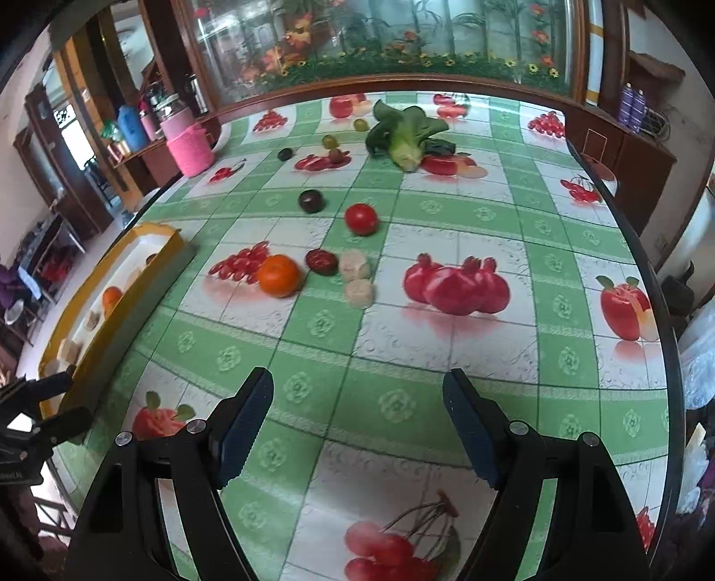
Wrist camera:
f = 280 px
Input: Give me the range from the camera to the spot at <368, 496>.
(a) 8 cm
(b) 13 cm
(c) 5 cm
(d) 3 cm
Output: b
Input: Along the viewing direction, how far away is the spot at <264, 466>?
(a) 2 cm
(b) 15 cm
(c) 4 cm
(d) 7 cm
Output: b
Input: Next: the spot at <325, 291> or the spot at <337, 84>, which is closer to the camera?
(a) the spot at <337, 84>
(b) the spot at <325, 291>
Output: b
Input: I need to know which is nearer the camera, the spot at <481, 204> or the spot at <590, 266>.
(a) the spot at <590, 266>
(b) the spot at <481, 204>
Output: a
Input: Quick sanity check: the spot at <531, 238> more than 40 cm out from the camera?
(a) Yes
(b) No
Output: b
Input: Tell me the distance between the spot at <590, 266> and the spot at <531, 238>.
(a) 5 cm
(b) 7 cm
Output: b
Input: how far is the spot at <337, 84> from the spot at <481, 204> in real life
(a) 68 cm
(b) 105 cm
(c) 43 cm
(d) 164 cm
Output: b
